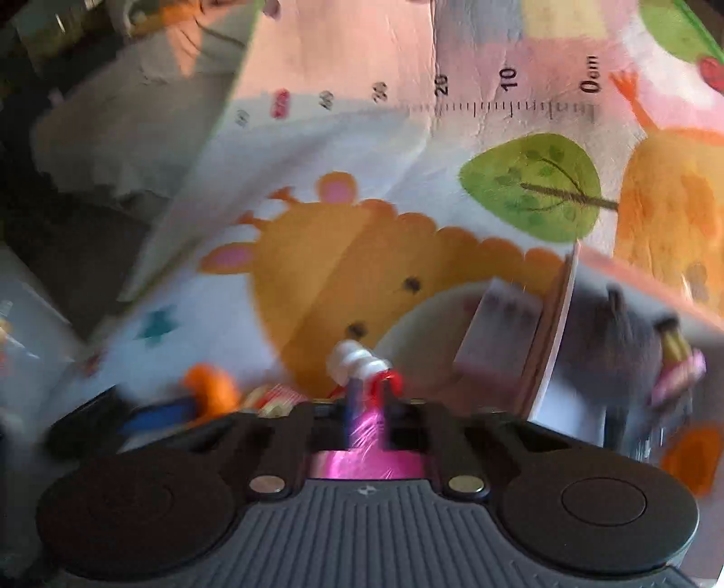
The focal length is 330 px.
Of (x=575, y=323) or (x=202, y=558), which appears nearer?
(x=202, y=558)

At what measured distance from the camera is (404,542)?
4.3 centimetres

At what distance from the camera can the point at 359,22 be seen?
1.221ft

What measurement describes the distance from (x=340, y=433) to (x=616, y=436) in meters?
0.20

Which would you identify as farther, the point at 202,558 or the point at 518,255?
the point at 518,255

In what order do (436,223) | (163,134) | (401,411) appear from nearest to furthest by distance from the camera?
(401,411), (436,223), (163,134)

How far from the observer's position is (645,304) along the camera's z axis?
0.538 ft

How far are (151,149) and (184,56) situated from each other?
2.493 feet

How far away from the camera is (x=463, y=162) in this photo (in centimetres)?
35.4

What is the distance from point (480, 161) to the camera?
1.139 ft

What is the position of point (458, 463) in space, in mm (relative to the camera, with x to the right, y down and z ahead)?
(19, 33, 62)

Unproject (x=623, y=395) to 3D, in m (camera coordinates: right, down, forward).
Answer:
(0.159, 0.057, 0.158)

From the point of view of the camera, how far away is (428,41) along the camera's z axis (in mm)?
346

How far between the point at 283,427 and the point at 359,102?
500mm

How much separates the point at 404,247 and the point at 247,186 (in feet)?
1.17

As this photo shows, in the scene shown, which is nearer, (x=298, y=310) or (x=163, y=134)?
(x=298, y=310)

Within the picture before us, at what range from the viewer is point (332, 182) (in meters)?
0.34

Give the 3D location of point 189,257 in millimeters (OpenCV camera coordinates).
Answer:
(-181, -48, 309)

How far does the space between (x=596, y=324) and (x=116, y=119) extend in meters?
1.60

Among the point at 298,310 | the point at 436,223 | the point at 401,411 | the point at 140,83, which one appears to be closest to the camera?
the point at 401,411

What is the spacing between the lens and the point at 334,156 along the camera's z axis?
0.38 m

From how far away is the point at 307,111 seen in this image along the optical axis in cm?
49.4

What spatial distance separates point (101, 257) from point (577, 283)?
5.408 ft
